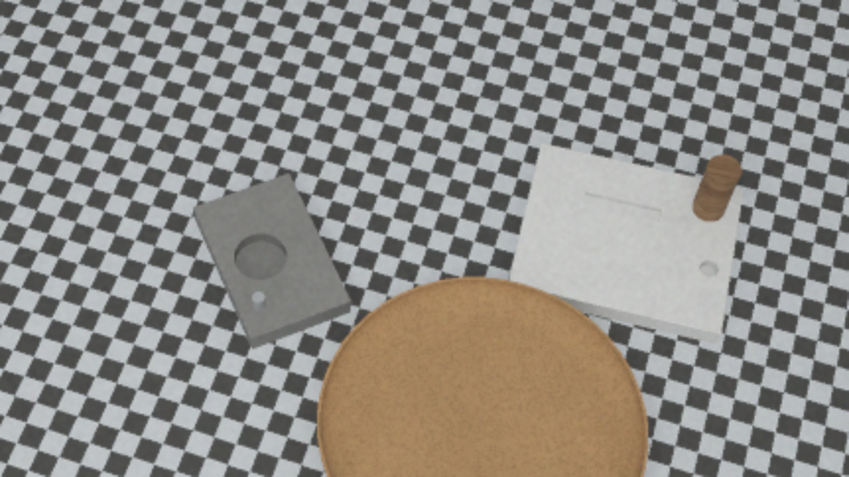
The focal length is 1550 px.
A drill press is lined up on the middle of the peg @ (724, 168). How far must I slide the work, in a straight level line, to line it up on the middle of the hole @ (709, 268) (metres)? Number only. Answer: 0.035
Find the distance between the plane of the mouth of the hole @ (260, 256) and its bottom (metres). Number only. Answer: 0.008
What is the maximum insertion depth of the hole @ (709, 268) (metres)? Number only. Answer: 0.006
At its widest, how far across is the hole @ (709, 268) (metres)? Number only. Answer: 0.009
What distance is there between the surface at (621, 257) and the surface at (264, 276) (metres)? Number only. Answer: 0.174
